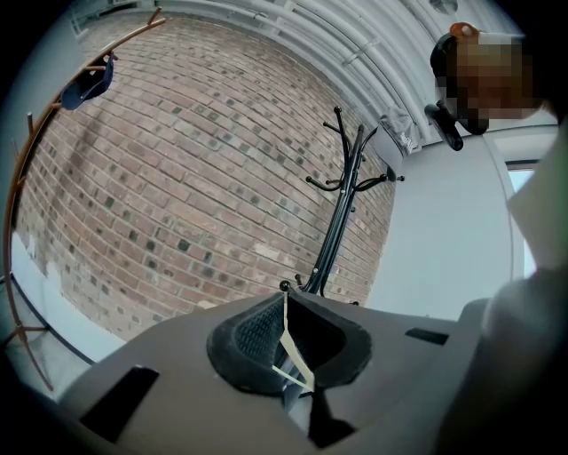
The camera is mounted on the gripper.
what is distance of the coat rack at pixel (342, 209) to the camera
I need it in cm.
38.1 cm
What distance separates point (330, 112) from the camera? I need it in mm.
754 mm
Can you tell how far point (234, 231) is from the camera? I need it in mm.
528 mm
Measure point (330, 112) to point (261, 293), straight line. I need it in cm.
122.2 cm
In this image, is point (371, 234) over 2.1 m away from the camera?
no
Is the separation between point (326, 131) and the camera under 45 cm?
no
